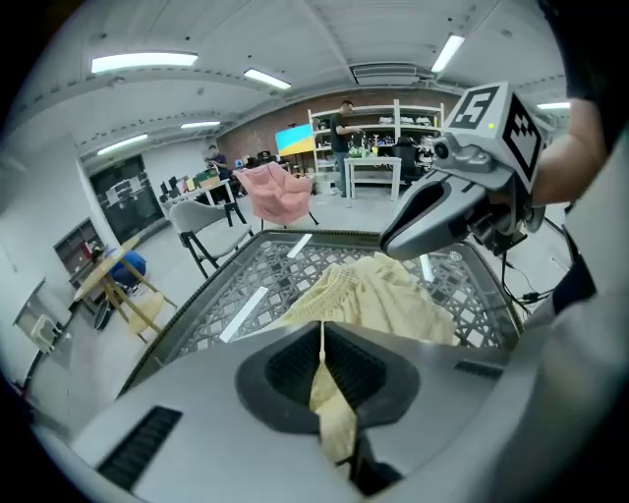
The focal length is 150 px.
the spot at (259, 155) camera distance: 280.2 centimetres.
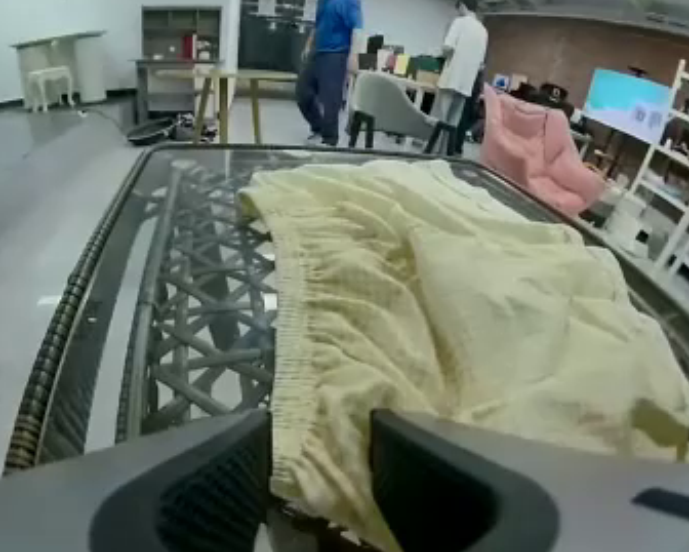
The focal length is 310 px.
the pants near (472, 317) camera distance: 17.8 centimetres.
